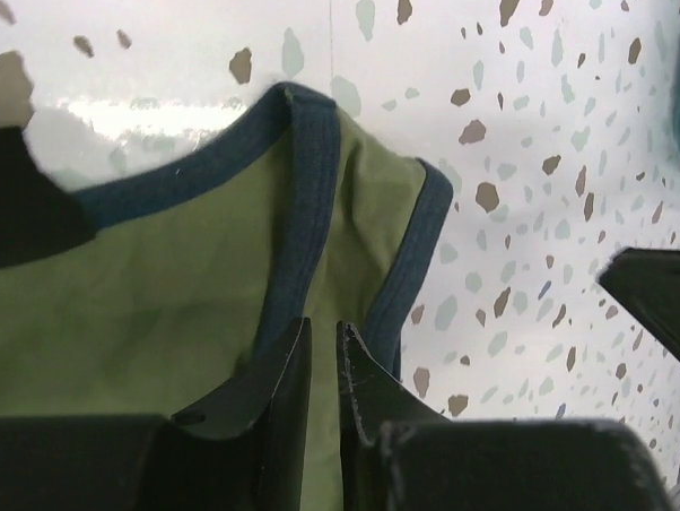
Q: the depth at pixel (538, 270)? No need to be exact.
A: 29 centimeters
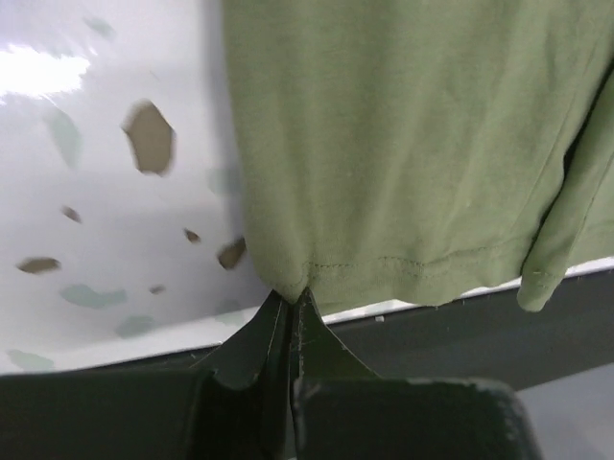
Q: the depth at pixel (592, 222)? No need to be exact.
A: 18 centimeters
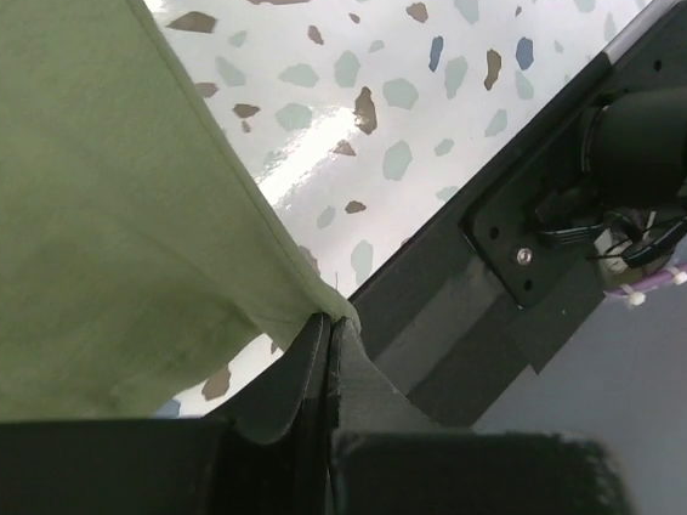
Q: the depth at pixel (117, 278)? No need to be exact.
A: 19 centimeters
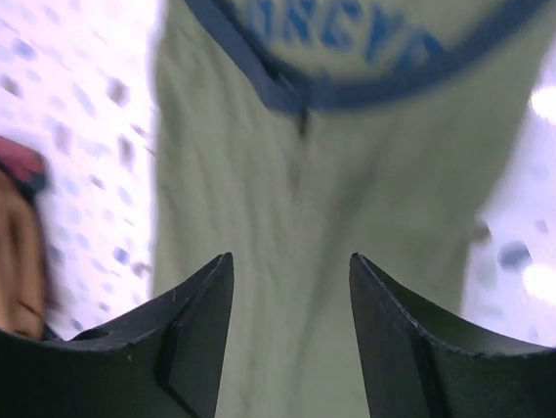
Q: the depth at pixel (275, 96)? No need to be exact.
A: 23 centimeters
